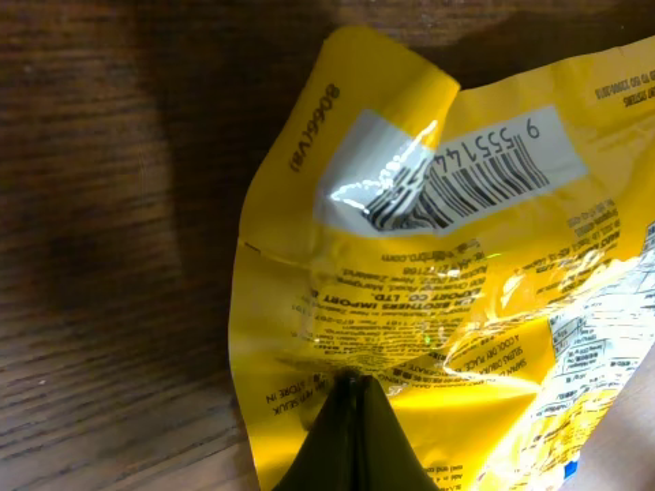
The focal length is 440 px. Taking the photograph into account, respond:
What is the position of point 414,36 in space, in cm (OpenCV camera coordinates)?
(1.4, -3.3, 6.9)

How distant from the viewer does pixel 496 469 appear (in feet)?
0.372

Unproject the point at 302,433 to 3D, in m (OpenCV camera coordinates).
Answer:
(-0.005, 0.037, 0.089)

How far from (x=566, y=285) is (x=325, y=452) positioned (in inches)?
2.35

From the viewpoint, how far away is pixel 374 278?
0.236ft

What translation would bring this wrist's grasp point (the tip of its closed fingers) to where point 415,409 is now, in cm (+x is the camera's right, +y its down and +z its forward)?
(1.4, 0.2, 0.1)

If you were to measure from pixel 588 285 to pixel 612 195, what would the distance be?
0.066ft

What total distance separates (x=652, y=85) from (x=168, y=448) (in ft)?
0.398

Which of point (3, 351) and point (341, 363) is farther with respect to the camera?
point (341, 363)

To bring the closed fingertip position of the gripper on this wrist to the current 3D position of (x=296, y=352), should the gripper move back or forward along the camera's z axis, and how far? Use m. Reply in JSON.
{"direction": "back", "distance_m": 0.017}

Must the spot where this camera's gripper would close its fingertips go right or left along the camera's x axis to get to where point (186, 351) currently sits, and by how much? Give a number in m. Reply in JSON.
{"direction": "left", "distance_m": 0.029}

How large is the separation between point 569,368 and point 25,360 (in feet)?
0.386

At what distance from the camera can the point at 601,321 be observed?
0.366 ft

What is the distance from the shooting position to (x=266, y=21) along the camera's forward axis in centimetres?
5.9

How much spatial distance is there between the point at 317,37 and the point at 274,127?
0.046 feet

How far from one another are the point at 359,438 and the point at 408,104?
52 millimetres

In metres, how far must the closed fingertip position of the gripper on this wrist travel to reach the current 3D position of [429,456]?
0.024

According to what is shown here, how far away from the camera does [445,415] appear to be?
99 mm

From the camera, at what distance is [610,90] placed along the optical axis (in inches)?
3.35

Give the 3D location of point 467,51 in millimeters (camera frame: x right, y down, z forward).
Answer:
(24, -34, 75)

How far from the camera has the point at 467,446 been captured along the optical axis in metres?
0.103

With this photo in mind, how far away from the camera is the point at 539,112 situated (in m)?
0.080

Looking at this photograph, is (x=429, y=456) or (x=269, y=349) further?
(x=429, y=456)

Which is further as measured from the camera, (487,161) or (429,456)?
(429,456)

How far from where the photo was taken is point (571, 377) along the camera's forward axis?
0.115 meters
